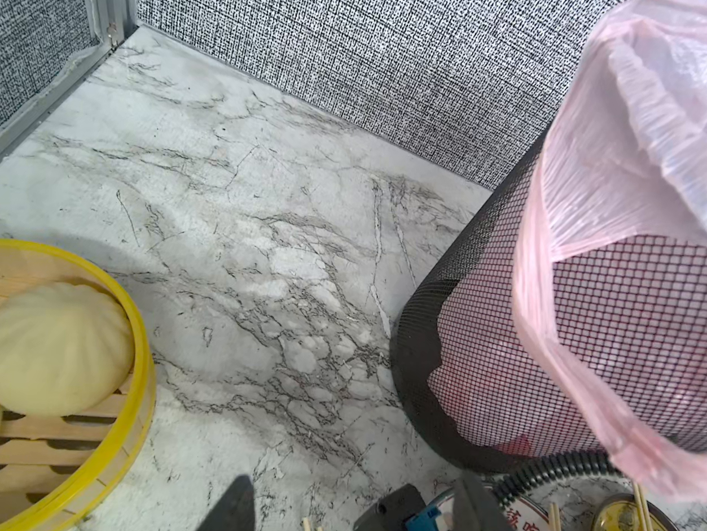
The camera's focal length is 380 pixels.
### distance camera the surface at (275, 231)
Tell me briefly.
In this image, the depth of the surface at (275, 231) is roughly 37.6 cm.

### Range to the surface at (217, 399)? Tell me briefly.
The surface at (217, 399) has a depth from the camera of 28.0 cm.

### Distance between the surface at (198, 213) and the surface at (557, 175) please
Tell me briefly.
The surface at (198, 213) and the surface at (557, 175) are 30.0 cm apart.

